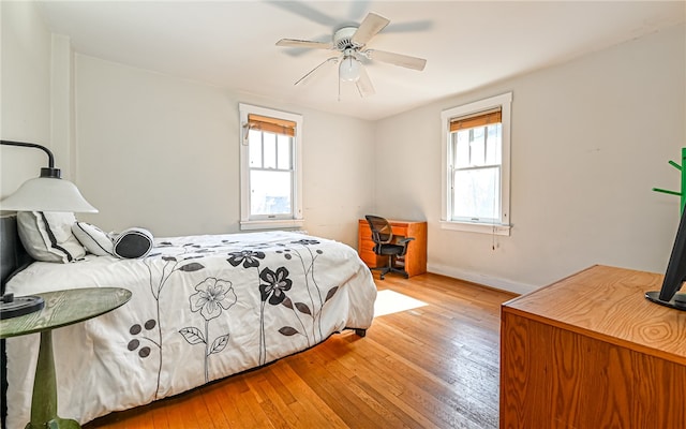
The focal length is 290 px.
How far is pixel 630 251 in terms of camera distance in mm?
2662

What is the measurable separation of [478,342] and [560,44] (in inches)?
109

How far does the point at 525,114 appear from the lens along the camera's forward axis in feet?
10.9

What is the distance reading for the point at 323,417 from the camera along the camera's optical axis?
4.94 feet

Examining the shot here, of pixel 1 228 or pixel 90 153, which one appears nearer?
pixel 1 228

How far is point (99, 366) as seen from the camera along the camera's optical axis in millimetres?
1401

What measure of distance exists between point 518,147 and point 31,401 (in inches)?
170

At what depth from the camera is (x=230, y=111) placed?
3.73m

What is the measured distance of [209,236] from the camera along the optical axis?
283cm

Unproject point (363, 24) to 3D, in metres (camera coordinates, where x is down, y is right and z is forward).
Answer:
(-1.29, 0.14, 1.95)

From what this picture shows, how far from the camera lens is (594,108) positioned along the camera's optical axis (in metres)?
2.84

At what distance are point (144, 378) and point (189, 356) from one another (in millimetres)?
215

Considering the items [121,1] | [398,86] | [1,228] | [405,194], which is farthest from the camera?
[405,194]

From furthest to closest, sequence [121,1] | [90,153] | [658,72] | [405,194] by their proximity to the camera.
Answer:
1. [405,194]
2. [90,153]
3. [658,72]
4. [121,1]

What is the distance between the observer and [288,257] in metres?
2.04

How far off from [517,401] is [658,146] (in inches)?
114

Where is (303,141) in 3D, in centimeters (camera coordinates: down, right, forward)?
(-112, -60, 441)

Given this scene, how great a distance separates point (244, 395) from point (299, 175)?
3.13 meters

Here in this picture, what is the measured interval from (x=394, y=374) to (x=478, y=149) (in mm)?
3126

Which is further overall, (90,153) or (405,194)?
(405,194)

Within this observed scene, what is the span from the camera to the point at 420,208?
457 cm

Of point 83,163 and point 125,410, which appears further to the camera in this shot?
point 83,163

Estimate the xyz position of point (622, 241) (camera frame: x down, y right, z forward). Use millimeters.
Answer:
(257, 2629, 2709)
